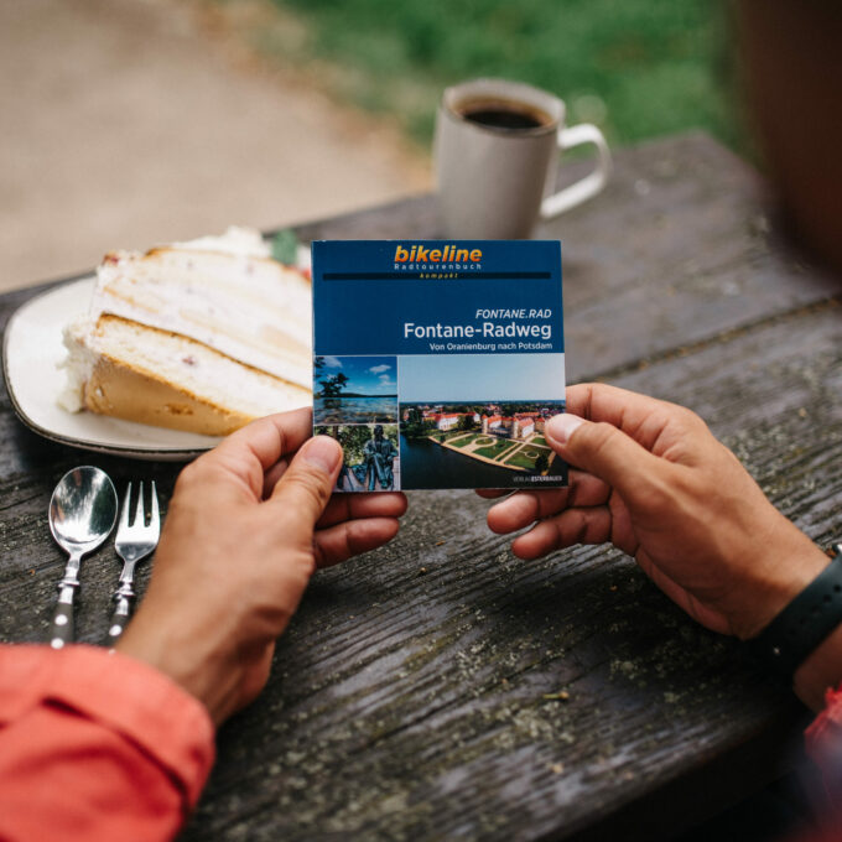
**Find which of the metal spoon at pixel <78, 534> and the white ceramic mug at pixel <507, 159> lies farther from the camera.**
white ceramic mug

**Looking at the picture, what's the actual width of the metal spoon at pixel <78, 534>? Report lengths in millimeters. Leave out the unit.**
28

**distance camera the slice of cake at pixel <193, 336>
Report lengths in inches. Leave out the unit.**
26

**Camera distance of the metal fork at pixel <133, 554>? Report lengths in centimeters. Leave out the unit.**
58

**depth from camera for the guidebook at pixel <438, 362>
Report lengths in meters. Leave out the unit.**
0.58

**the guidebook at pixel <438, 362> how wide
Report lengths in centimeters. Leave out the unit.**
14

